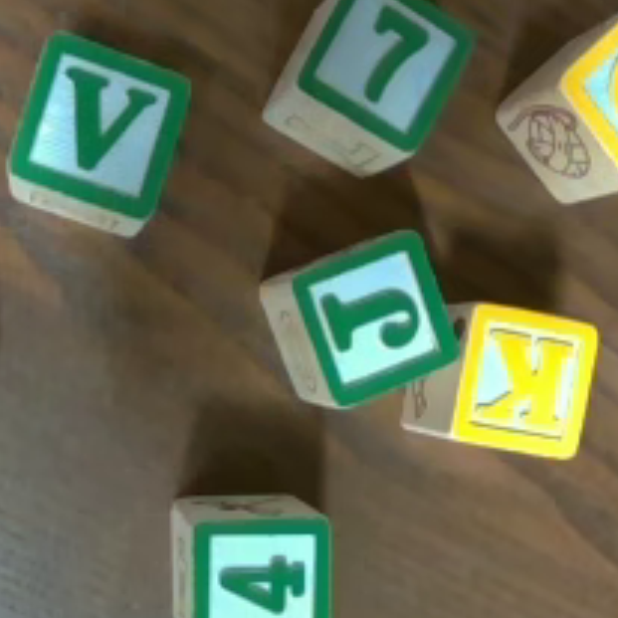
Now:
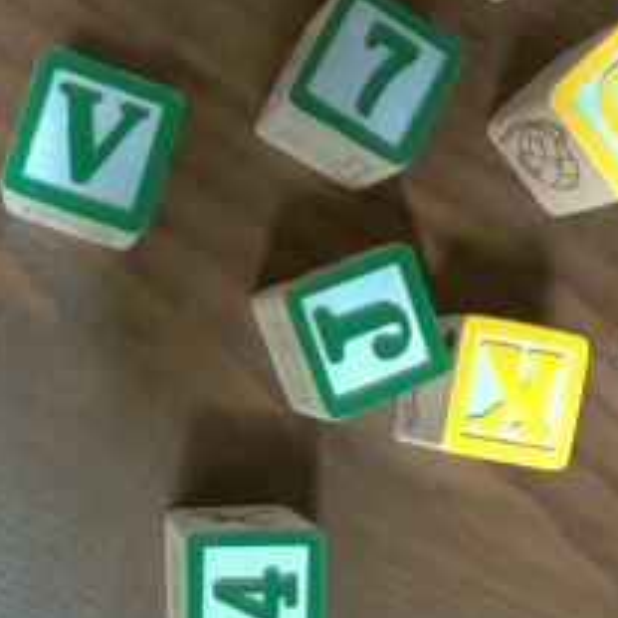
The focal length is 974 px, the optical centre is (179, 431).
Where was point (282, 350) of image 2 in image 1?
[289, 338]
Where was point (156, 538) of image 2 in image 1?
[162, 527]
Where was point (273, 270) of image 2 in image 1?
[279, 258]
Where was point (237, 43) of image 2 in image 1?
[244, 28]
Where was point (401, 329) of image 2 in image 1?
[409, 317]
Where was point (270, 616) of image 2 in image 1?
[276, 605]
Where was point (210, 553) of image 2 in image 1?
[216, 542]
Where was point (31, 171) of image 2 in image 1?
[37, 157]
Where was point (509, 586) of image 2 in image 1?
[516, 576]
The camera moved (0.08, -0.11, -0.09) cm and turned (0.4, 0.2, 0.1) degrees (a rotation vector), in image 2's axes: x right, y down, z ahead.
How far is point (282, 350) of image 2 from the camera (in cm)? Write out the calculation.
Same point in image 1: (289, 338)
Lens distortion: small
With the camera's turn undone = (289, 338) rotated by (-0.4, -0.2, -0.1) degrees = (285, 345)
Disparity in y = 345 - 350 = -5 px, too small to triangulate
Depth: about 22.1 cm
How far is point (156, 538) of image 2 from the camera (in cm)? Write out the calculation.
Same point in image 1: (162, 527)
Lens distortion: small
With the camera's turn undone = (162, 527) rotated by (-0.4, -0.2, -0.1) degrees = (159, 534)
Disparity in y = 534 - 538 = -4 px, too small to triangulate
Depth: about 23.3 cm
